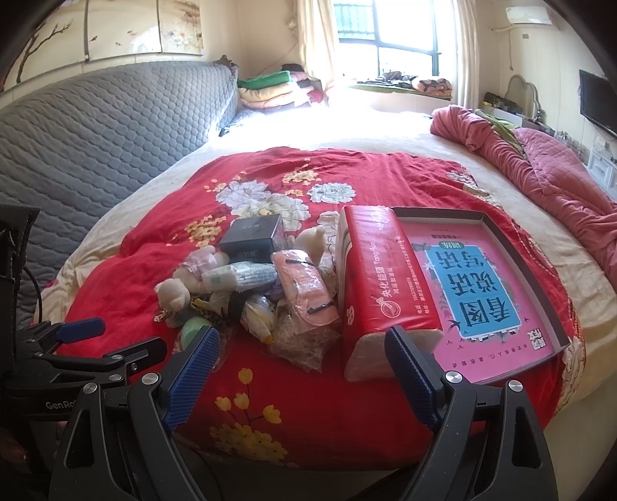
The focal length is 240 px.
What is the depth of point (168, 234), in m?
0.43
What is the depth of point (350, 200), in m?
0.46
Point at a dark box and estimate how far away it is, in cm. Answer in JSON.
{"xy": [251, 239], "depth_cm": 28.7}
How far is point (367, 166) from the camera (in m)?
0.60
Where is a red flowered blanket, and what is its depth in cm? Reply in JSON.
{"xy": [260, 407], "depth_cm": 19.6}
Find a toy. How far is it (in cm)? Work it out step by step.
Position in the image: (311, 241)
Opposite edges: (301, 231), (324, 249)
Apparent span = sqrt((324 - 301)**2 + (249 - 231)**2) = 29 px
True span ~ 3.5 cm
Depth = focal length * true span / apparent span = 240 * 3.5 / 29 = 29.0 cm
